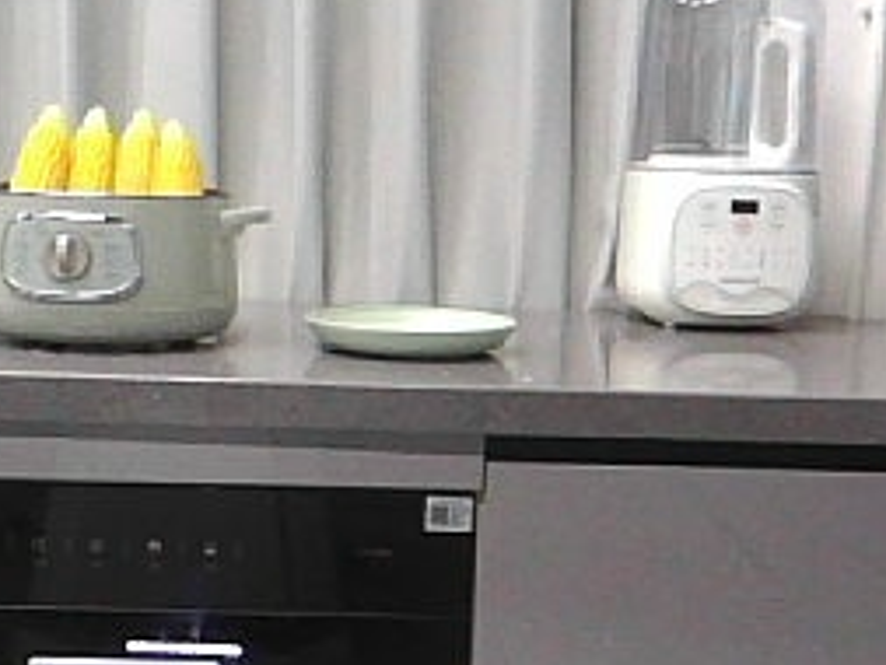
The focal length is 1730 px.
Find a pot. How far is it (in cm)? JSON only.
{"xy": [78, 271], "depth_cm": 154.3}
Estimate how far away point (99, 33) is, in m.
1.952
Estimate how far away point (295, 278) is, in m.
2.013
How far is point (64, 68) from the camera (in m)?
1.934
